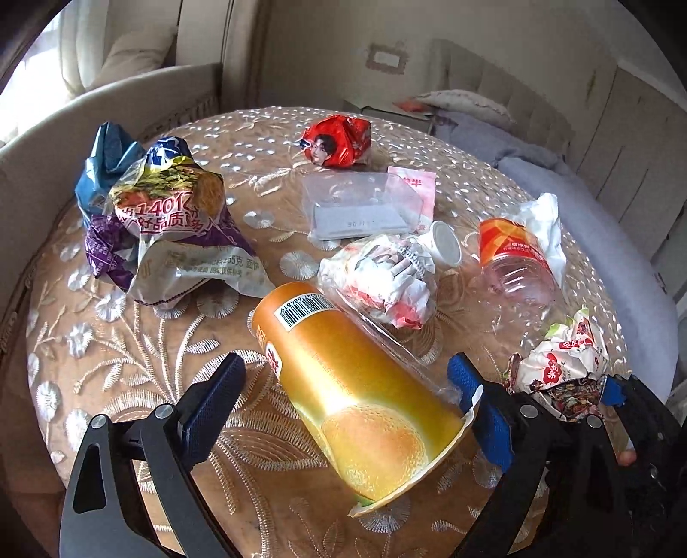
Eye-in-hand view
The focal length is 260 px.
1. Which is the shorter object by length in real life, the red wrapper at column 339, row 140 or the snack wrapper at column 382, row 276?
The snack wrapper.
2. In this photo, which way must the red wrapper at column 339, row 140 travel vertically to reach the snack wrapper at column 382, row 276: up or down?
Down.
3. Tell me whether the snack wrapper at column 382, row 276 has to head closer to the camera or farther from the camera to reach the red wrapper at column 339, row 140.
Farther.
